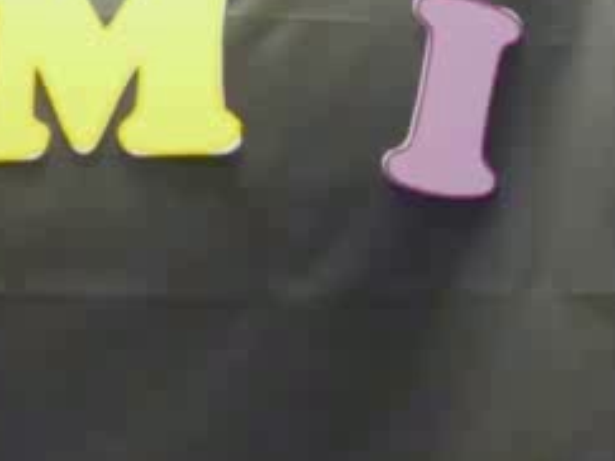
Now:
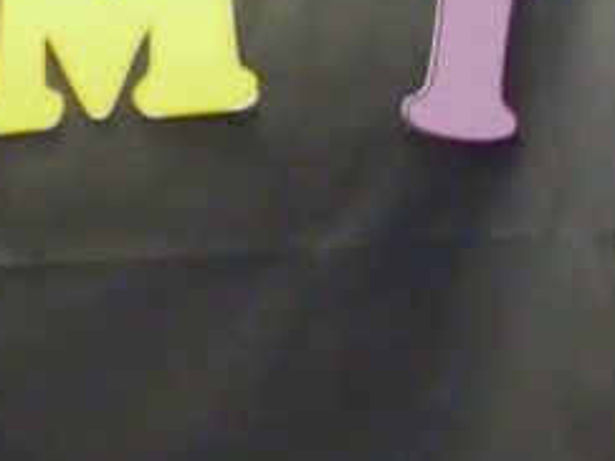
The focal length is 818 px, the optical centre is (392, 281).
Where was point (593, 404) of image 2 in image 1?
[553, 459]
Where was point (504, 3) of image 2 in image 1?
[491, 61]
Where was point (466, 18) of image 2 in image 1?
[452, 74]
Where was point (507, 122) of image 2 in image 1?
[486, 181]
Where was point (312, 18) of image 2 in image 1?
[300, 65]
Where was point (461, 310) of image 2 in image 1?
[428, 361]
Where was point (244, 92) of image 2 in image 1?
[227, 136]
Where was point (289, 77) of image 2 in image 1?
[273, 123]
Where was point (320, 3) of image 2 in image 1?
[308, 50]
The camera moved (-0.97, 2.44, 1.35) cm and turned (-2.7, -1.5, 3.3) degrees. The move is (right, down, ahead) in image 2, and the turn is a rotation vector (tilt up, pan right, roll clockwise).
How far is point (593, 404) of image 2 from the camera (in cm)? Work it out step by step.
Same point in image 1: (553, 459)
Lens distortion: too large to triangulate
Depth by eye ≈ 105.9 cm
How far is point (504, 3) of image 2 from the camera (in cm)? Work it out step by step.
Same point in image 1: (491, 61)
Lens distortion: too large to triangulate
Depth by eye ≈ 101.5 cm
